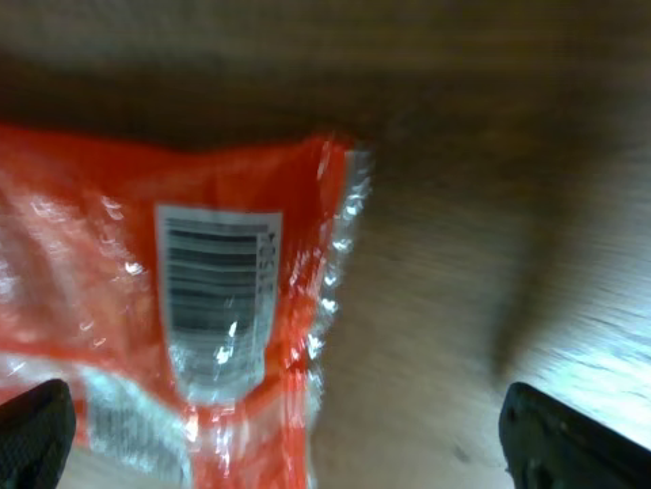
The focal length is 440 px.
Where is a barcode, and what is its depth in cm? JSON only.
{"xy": [217, 245], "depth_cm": 9.2}
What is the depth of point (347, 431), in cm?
12.3
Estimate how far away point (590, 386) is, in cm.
9.1
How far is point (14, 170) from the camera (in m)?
0.106
